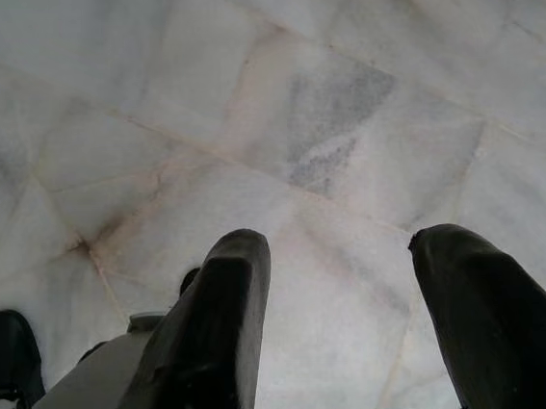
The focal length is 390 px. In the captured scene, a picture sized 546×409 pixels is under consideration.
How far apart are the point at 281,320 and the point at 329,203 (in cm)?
21.6

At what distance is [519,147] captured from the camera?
693 mm

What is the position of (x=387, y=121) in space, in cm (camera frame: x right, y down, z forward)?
(20.5, -14.9, 68.3)

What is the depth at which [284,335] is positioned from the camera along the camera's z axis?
650 mm

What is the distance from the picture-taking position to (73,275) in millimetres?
635

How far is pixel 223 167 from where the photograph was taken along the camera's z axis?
663 millimetres

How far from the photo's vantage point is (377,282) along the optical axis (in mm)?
664

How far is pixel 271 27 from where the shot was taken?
684mm

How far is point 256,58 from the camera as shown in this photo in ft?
2.227

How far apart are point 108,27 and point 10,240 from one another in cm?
39.1

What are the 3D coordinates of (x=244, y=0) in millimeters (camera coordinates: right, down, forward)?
(-51, -363, 684)

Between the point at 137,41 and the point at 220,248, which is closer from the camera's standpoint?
the point at 220,248

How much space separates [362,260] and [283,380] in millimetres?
242

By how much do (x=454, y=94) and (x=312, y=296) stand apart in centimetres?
44.7

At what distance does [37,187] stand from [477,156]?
0.763 metres

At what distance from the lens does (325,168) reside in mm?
672

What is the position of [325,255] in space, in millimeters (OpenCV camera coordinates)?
(91, 87, 662)

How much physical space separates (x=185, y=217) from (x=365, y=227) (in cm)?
30.9

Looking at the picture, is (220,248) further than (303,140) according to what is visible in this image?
No

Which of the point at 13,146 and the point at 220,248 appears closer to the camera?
the point at 220,248

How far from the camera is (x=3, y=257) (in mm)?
633
